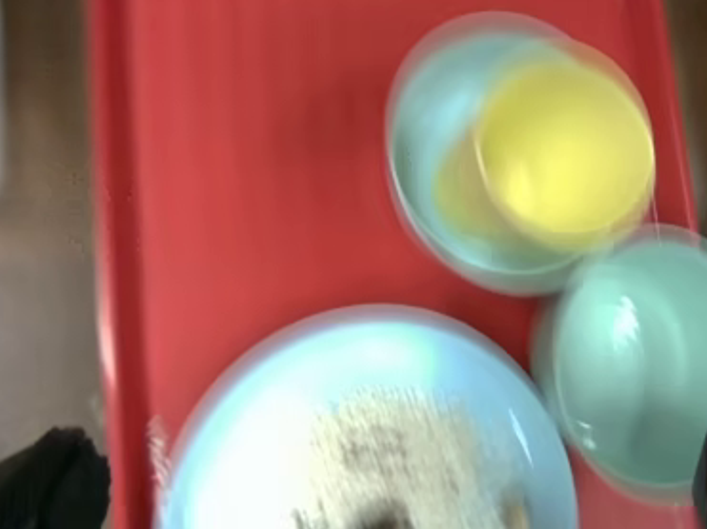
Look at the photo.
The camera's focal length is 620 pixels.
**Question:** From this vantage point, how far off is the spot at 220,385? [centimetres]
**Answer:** Approximately 28.1 centimetres.

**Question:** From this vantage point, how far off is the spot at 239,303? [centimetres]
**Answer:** Approximately 28.6 centimetres.

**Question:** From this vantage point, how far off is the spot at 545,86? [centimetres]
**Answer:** Approximately 23.8 centimetres.

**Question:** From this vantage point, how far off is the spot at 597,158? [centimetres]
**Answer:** Approximately 25.0 centimetres.

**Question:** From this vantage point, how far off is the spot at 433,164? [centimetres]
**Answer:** Approximately 29.5 centimetres.

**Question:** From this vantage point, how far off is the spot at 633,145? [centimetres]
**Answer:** Approximately 24.0 centimetres.

